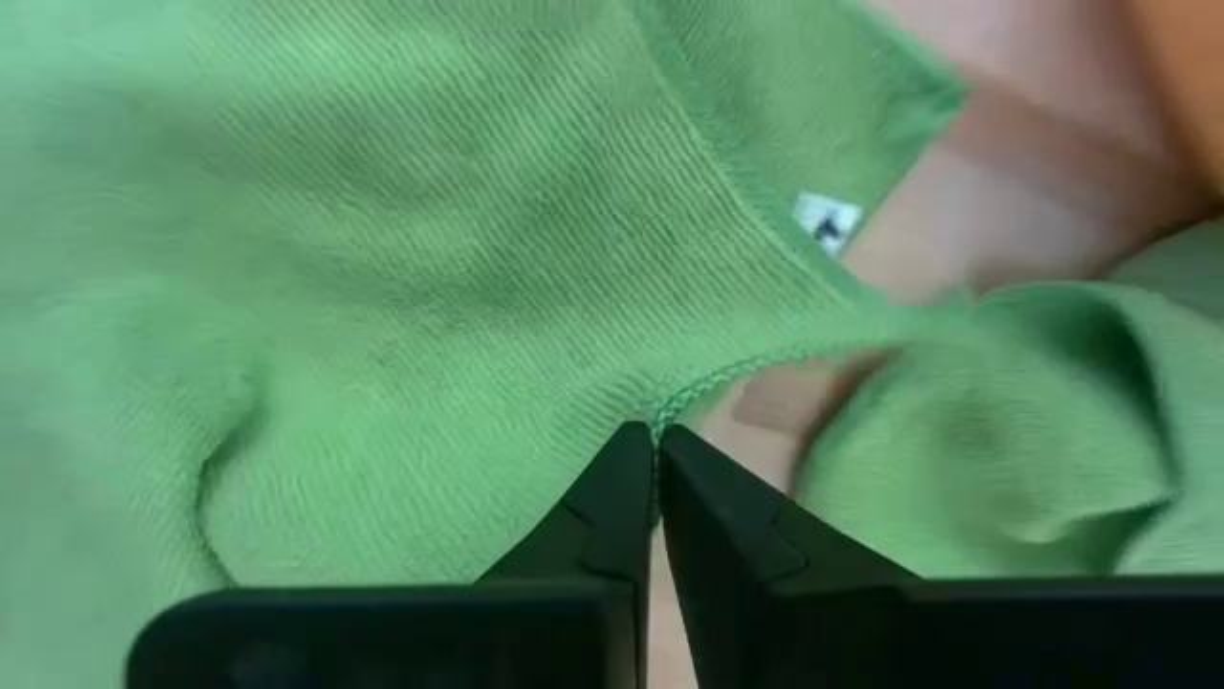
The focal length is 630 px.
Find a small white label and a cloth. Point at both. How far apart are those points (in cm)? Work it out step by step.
Small white label: at (827, 217), depth ≈ 15.2 cm
Cloth: at (406, 245), depth ≈ 14.2 cm
Offset across the image ≈ 10.0 cm
Depth offset = 15.2 − 14.2 = 1.0 cm
Total distance = √(offset across the image² + depth offset²) = √(10.0² + 1.0²) = 10.0 cm
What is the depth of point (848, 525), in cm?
17.4
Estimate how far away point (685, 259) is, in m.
0.137
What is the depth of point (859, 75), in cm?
14.7
